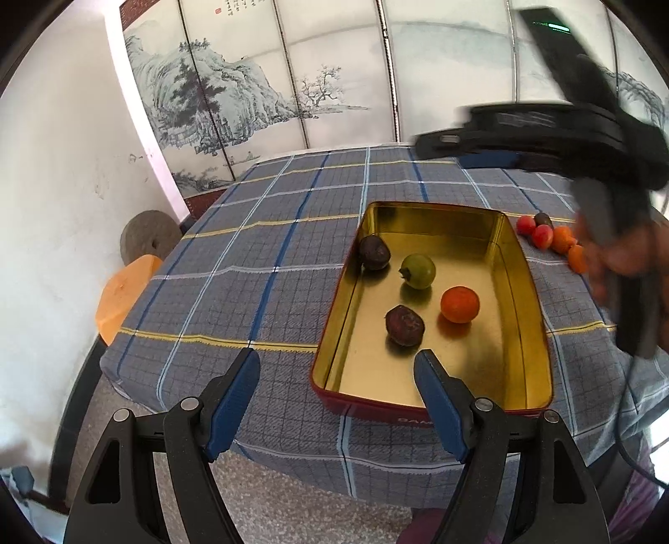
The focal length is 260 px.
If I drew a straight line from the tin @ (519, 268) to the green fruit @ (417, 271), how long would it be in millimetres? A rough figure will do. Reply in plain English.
From the tin @ (519, 268) to the green fruit @ (417, 271) it is 111 millimeters.
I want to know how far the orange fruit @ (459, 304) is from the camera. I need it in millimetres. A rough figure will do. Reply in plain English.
In camera coordinates, the orange fruit @ (459, 304) has a depth of 206 millimeters.
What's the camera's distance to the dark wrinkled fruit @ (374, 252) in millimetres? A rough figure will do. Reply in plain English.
The image puts the dark wrinkled fruit @ (374, 252) at a depth of 273 millimeters.
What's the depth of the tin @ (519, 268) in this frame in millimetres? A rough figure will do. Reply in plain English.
From the lens, the tin @ (519, 268) is about 214 millimeters away.
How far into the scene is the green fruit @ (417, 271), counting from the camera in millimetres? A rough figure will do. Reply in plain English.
The image puts the green fruit @ (417, 271) at a depth of 241 millimeters.
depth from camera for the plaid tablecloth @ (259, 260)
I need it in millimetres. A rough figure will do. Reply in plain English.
The distance between the lens and the plaid tablecloth @ (259, 260) is 341 millimeters.
